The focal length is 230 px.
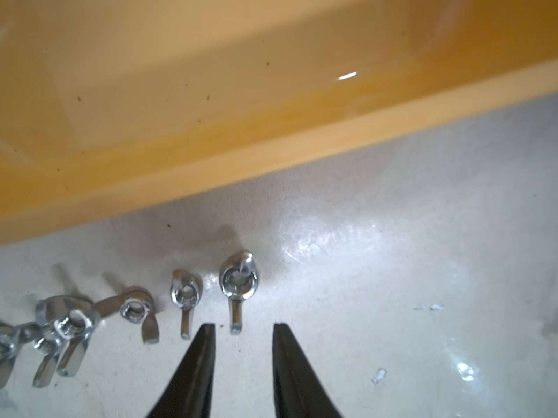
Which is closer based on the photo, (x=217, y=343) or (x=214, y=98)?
(x=214, y=98)

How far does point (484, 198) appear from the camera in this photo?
128mm

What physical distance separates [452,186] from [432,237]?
0.081 ft

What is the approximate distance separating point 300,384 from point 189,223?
0.242ft

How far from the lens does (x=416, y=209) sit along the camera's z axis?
0.405ft

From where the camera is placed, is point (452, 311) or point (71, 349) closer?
point (71, 349)

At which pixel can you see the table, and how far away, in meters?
[393,253], 0.128 meters

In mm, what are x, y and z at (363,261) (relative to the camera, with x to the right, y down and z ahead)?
(41, 24, 126)

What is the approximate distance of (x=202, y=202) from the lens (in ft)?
0.346

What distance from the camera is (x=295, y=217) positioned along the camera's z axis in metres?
0.114

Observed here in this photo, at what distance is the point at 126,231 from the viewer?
10.4cm

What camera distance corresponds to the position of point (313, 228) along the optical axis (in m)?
0.117

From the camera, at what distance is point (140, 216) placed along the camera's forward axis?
10.3 centimetres

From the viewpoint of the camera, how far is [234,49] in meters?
0.089

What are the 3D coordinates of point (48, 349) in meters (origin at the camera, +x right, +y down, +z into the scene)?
(-0.120, 0.069, 0.108)

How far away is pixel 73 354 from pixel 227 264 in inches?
3.41

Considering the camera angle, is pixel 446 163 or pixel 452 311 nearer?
pixel 446 163

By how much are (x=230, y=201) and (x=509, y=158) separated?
131 mm
